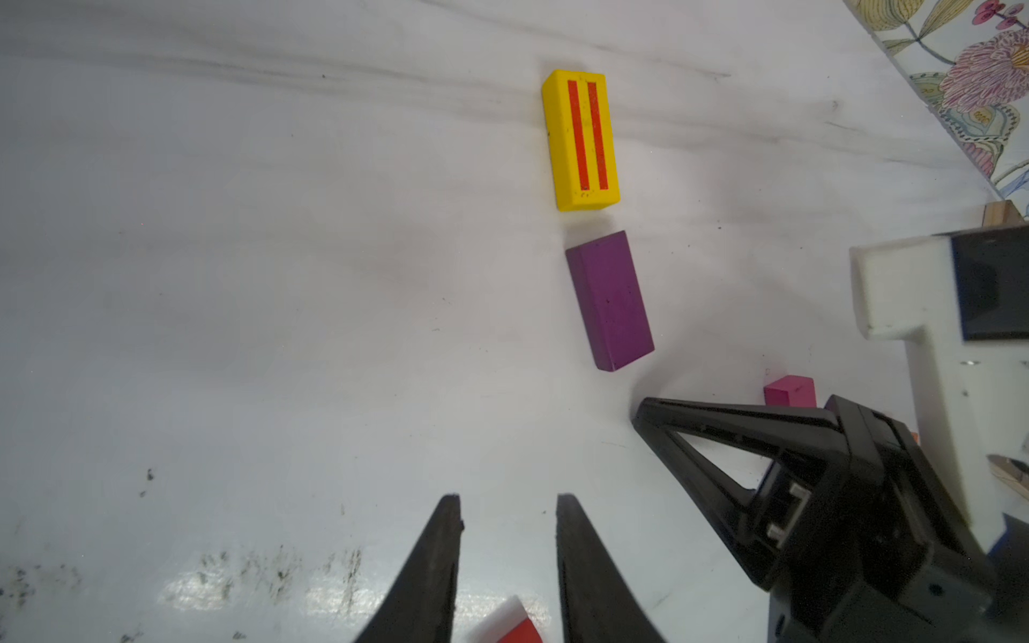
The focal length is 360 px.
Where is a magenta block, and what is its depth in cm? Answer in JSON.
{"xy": [790, 391], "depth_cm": 22.3}
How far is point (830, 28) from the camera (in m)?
0.268
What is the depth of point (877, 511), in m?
0.120
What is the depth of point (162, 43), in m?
0.121
